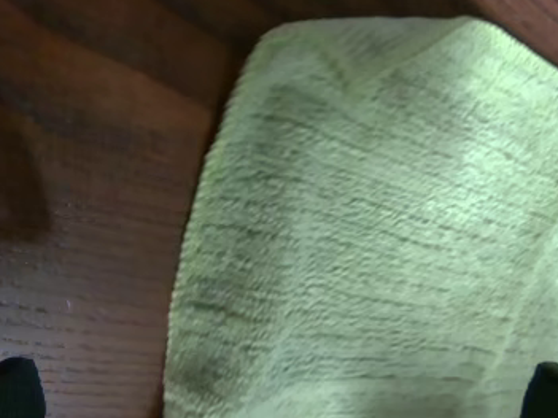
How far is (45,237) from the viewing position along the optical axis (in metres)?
0.12

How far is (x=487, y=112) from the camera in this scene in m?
0.17

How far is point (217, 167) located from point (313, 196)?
2.9 cm

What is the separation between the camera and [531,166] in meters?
0.19

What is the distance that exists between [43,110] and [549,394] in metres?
0.11

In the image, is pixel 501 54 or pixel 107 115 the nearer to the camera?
pixel 107 115

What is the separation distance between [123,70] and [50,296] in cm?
5.6

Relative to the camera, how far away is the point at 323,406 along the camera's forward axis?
176 millimetres

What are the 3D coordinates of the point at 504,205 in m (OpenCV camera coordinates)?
(0.081, -0.001, 0.186)

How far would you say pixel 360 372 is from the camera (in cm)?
17.9

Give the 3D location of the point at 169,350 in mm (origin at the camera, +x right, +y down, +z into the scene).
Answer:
(-31, 40, 144)

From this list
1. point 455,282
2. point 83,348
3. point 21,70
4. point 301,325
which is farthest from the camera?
point 455,282

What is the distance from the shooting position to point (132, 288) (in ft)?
0.44

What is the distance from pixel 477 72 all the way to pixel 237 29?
80mm

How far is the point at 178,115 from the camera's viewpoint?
0.12 meters

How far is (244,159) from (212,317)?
4.5 centimetres

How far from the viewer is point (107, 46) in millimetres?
113

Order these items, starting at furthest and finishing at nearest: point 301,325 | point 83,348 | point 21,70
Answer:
point 301,325, point 83,348, point 21,70

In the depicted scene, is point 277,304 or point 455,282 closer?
point 277,304

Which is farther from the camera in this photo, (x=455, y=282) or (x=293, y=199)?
(x=455, y=282)

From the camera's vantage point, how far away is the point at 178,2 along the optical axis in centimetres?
11.7

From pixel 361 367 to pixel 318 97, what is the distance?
0.10m

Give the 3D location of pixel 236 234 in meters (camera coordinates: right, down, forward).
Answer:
(-0.012, 0.007, 0.141)
